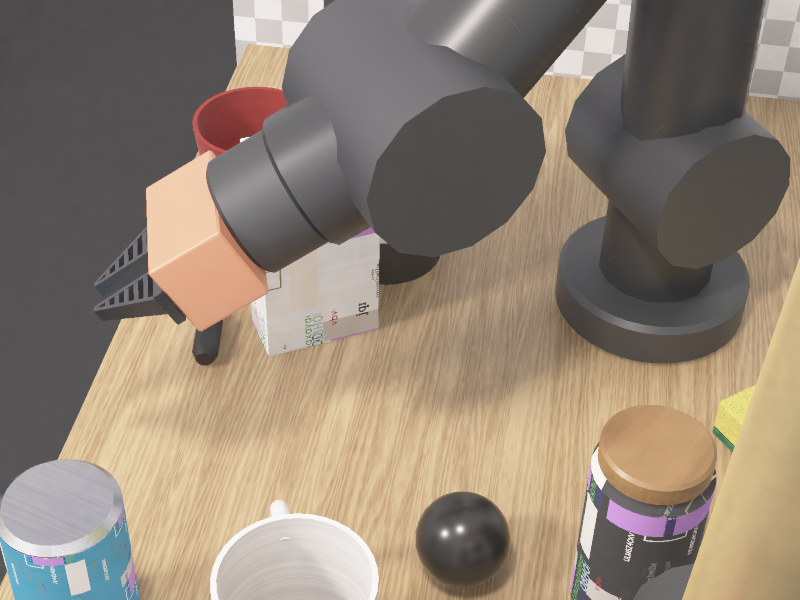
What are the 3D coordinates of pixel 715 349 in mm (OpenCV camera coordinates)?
(224, 35, 997)

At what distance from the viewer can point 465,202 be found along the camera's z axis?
29.44 inches

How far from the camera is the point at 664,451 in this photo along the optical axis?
746mm

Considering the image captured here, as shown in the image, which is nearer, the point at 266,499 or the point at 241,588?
the point at 241,588

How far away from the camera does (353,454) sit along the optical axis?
0.92 m

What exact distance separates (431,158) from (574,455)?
0.954ft

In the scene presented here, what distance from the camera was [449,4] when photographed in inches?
28.93

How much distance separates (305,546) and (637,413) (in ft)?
0.64

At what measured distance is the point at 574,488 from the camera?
906 millimetres

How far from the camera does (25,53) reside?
285.9 centimetres

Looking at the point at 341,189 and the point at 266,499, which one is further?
the point at 266,499

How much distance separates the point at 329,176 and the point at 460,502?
214mm

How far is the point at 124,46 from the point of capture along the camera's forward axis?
2.89m

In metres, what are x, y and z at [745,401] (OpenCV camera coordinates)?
(0.227, 0.067, 0.925)

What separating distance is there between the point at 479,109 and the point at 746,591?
28.3 cm

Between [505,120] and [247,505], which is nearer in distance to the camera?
[505,120]

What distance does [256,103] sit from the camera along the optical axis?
3.447ft
